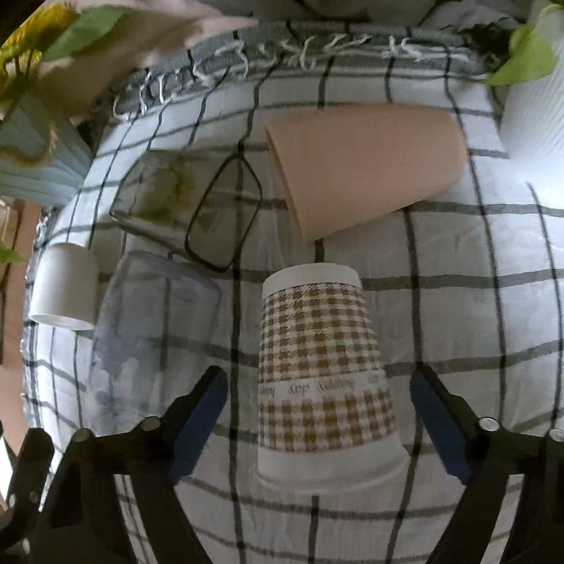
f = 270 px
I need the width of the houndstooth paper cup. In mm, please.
53
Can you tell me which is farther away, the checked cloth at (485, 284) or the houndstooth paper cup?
checked cloth
